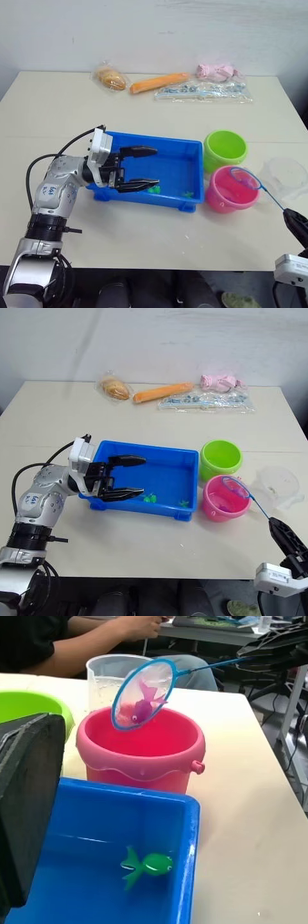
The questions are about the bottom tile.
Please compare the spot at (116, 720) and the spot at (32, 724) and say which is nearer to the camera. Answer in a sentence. Checking the spot at (116, 720) against the spot at (32, 724), the one with less depth is the spot at (32, 724).
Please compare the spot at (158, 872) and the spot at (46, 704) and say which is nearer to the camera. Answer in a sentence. Checking the spot at (158, 872) against the spot at (46, 704), the one with less depth is the spot at (158, 872).
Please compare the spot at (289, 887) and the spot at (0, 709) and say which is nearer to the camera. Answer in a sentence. Checking the spot at (289, 887) against the spot at (0, 709), the one with less depth is the spot at (289, 887).
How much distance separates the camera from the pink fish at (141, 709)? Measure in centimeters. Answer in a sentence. The distance between the lens and the pink fish at (141, 709) is 34.2 centimeters.
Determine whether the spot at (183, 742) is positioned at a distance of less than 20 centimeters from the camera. no
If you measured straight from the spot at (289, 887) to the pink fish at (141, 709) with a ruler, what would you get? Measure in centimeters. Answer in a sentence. distance from the spot at (289, 887) to the pink fish at (141, 709) is roughly 20.4 centimeters
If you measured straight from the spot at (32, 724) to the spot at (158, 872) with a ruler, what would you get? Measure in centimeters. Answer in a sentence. The spot at (32, 724) and the spot at (158, 872) are 21.3 centimeters apart.
